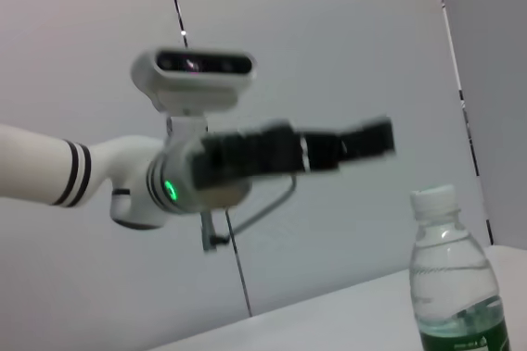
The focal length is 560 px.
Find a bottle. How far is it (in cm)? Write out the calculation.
Position in the image: (455, 287)
Opposite edges: (413, 305), (498, 288)
Span in the image = √((498 − 413)² + (305 − 288)²) = 87 px
True span ≈ 5.9 cm
Distance = focal length × true span / span in the image = 560 × 5.9 / 87 = 38.0 cm
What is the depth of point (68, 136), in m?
0.771
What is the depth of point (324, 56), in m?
0.848
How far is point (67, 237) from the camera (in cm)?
77.6
